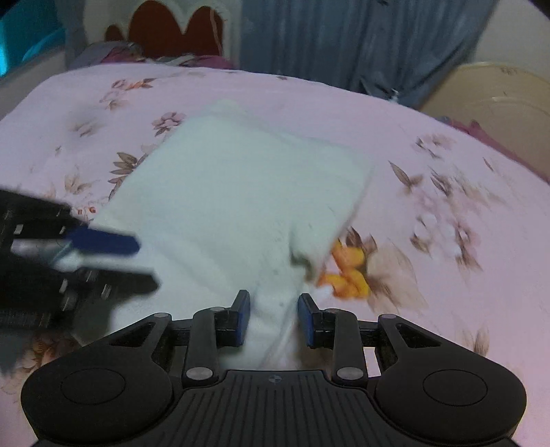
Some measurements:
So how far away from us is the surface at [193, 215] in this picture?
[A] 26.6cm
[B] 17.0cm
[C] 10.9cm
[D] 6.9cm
B
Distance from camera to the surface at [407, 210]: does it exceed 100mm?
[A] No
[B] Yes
B
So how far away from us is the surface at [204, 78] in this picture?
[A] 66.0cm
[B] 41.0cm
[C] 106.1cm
B
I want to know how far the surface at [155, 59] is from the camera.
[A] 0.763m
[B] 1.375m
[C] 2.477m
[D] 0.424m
B
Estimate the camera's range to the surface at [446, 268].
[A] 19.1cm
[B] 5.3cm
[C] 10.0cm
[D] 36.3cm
A
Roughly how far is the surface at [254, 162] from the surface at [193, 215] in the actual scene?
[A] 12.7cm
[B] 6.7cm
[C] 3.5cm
B
